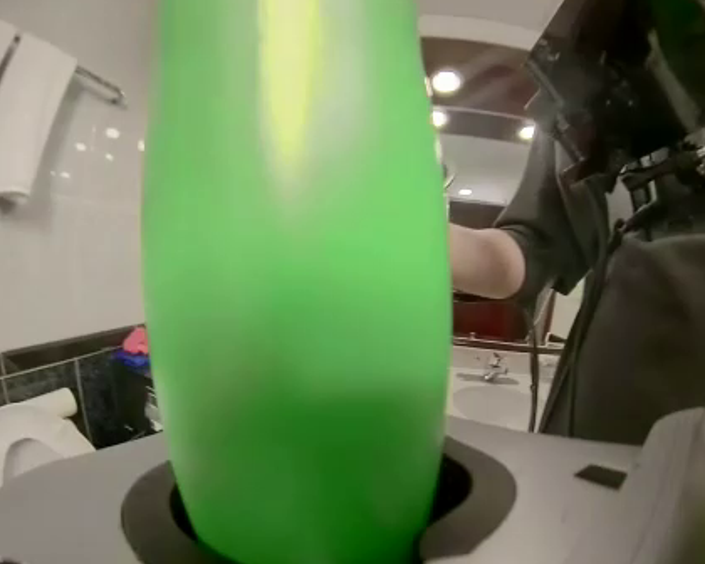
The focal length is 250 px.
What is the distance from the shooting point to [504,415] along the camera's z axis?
726mm

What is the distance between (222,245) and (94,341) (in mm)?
937

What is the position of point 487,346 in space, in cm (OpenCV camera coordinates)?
(58.7, 27.7, 103.1)

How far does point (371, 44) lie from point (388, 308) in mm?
57

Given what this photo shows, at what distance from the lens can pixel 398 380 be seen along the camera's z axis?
4.8cm

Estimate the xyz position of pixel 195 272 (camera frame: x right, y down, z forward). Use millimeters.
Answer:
(-27, -2, 39)

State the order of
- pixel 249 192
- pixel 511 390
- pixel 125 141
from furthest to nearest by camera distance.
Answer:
pixel 511 390 → pixel 125 141 → pixel 249 192

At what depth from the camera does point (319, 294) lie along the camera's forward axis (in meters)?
0.04

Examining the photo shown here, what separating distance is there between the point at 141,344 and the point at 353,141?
96.5 centimetres

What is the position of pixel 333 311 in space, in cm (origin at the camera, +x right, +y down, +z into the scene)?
(-0.3, 0.5, 4.2)

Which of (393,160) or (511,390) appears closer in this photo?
(393,160)

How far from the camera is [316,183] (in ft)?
0.13

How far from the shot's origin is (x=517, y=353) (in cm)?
99.9

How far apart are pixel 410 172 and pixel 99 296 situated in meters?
0.94

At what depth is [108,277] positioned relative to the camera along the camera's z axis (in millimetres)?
578

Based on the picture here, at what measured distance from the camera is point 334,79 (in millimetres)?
40

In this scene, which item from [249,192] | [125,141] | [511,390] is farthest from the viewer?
[511,390]

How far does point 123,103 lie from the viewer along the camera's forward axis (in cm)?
49.7

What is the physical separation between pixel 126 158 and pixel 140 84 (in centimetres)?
27.8

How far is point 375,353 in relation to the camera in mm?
45

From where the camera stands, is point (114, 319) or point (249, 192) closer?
point (249, 192)

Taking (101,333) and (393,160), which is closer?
(393,160)

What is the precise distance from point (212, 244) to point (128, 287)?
965 millimetres
